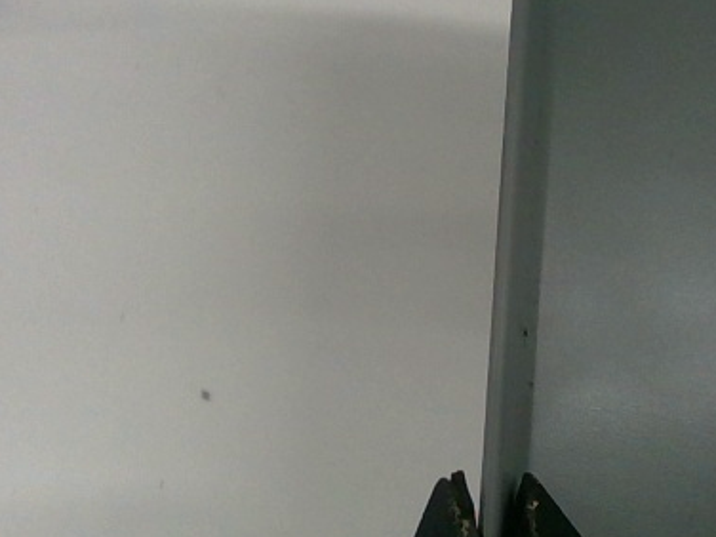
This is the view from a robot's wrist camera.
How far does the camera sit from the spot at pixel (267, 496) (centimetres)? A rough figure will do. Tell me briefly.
Seen from the camera, the spot at pixel (267, 496) lies at a depth of 23 cm.
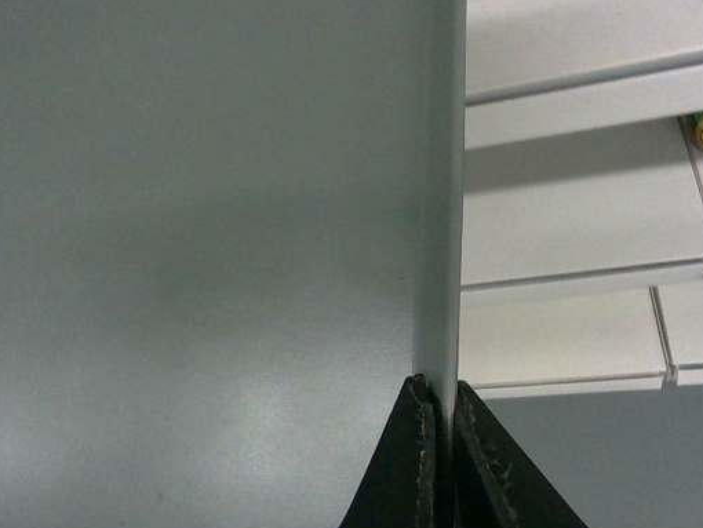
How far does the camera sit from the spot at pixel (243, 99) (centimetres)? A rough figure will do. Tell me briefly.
Seen from the camera, the spot at pixel (243, 99) lies at a depth of 13 cm.
